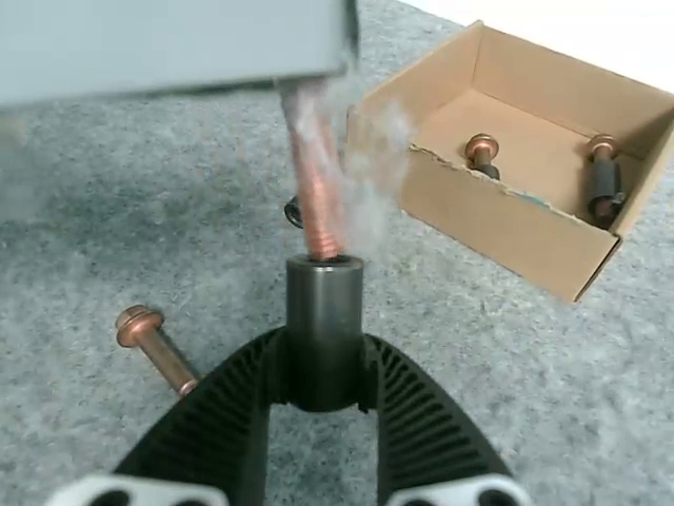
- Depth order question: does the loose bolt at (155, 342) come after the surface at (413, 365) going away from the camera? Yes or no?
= Yes.
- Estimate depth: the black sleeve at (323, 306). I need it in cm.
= 11.0
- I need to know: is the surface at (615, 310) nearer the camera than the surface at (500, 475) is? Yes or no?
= No.
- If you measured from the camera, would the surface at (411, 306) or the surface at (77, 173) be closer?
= surface at (411, 306)
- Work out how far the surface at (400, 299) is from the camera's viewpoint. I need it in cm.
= 23.6
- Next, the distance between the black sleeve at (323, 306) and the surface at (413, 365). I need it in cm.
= 2.5
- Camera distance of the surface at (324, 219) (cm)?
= 10.9
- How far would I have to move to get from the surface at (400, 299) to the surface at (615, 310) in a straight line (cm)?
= 10.8
